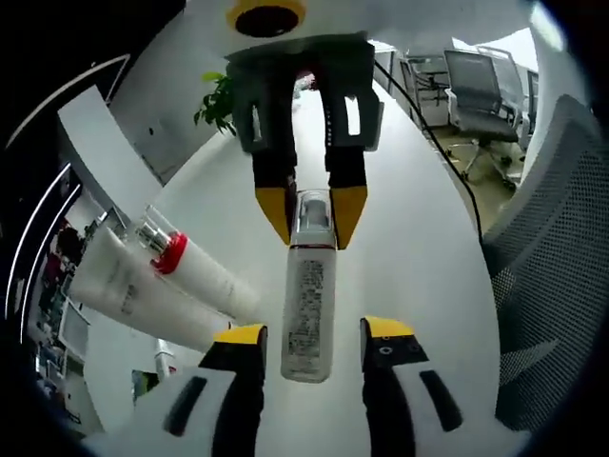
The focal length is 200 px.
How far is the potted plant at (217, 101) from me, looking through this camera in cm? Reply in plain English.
Seen from the camera, the potted plant at (217, 101) lies at a depth of 64.8 centimetres.
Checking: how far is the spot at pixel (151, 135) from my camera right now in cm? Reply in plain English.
The camera sees the spot at pixel (151, 135) at a depth of 218.9 centimetres.
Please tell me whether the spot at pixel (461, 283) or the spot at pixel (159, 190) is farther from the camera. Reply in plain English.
Of the spot at pixel (461, 283) and the spot at pixel (159, 190), the one sitting further away is the spot at pixel (159, 190).
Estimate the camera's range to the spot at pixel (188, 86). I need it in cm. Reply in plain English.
The spot at pixel (188, 86) appears at a camera distance of 173.9 centimetres.
